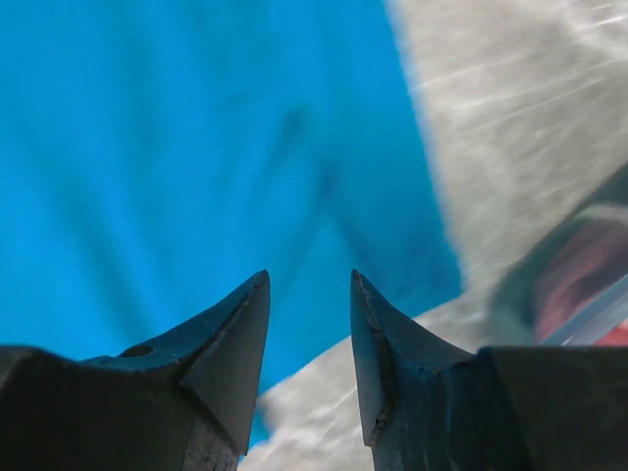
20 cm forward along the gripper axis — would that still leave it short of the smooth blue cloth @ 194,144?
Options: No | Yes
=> No
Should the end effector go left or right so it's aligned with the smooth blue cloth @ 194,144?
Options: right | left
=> left
